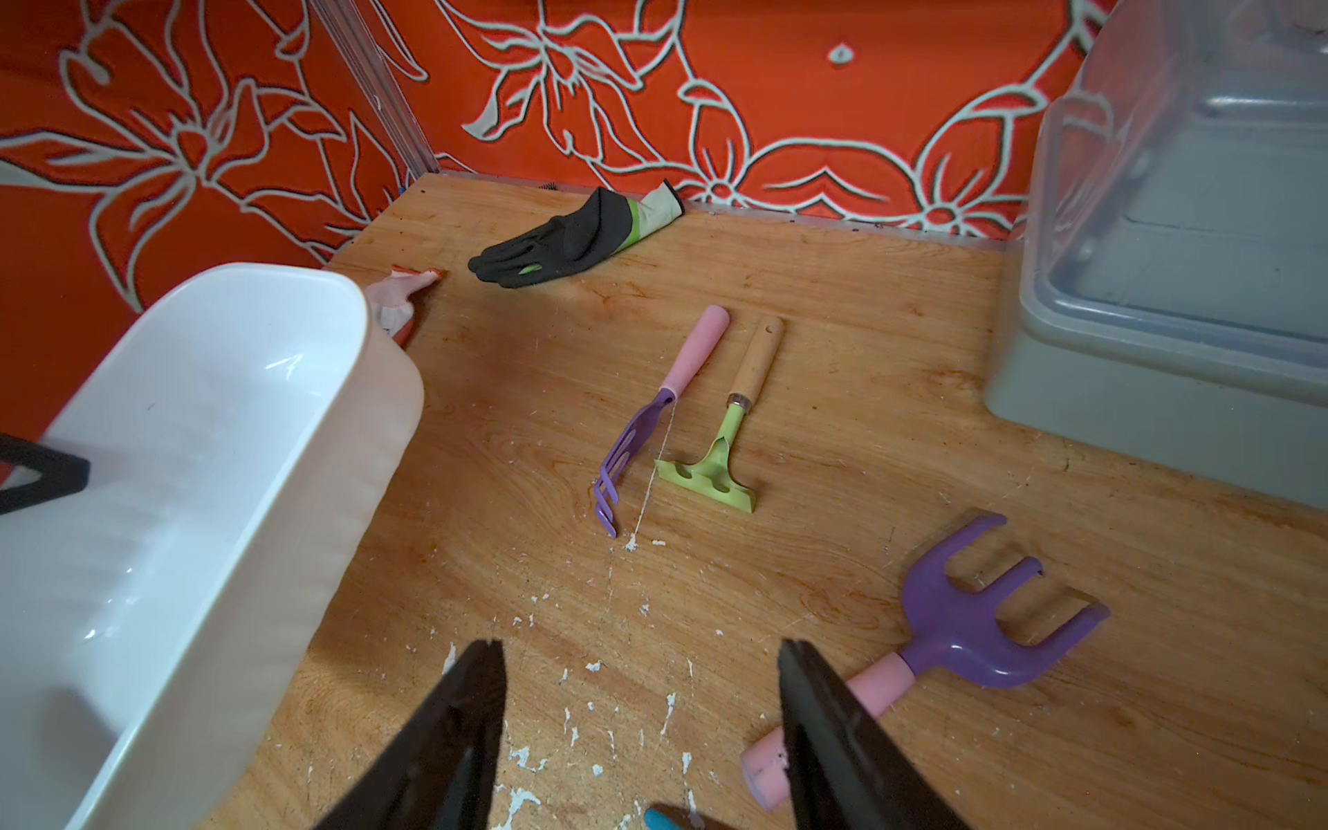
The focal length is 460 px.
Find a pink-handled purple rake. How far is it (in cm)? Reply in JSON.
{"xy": [712, 324], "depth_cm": 41.7}
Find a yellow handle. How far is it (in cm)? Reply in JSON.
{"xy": [758, 358], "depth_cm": 38.6}
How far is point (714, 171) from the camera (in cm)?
54.0
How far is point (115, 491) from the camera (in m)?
0.267
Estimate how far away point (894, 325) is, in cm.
40.4
